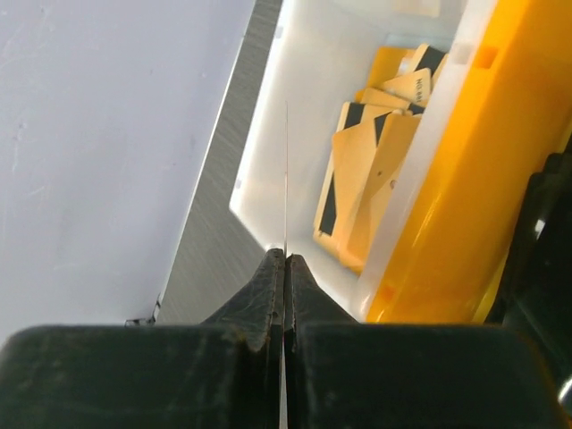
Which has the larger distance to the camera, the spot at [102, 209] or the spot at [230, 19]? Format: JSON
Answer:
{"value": "spot at [102, 209]"}
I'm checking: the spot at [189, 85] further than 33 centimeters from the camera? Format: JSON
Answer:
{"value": true}
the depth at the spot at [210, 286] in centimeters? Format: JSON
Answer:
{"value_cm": 41.2}
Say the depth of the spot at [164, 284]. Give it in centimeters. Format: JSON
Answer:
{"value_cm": 52.0}
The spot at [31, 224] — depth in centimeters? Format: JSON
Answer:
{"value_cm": 45.4}
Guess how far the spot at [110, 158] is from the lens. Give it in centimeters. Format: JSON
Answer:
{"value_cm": 45.8}
